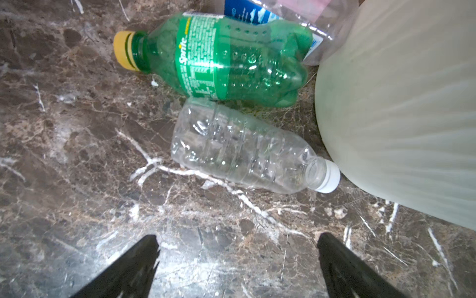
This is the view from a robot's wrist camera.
### To keep the yellow cap seen at (123, 38) in view, which half of the photo should you cover, the left or right?
right

### Would a left-to-right scan of this photo reach the green bottle seen at (220, 58) before the yellow cap seen at (123, 38)?
no

